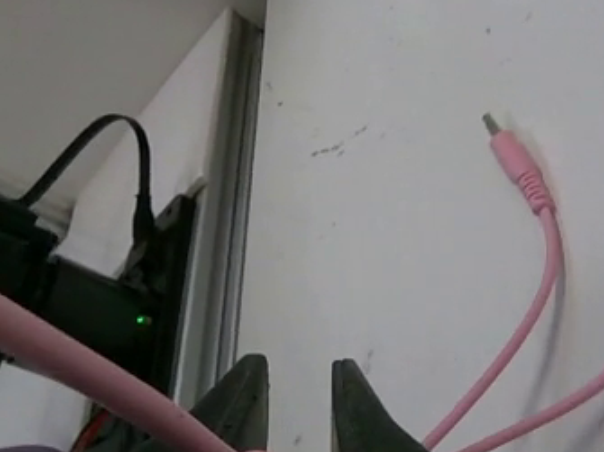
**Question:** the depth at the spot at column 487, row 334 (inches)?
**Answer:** I'd estimate 7.7 in.

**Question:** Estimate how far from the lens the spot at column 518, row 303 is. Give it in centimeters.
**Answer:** Its depth is about 19.1 cm.

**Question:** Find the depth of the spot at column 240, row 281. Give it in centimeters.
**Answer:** Looks like 35.1 cm.

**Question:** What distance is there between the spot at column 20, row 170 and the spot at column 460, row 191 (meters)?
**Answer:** Estimated: 0.563 m.

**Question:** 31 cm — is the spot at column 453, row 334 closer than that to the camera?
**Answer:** Yes.

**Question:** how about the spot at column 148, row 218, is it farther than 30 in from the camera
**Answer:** No.

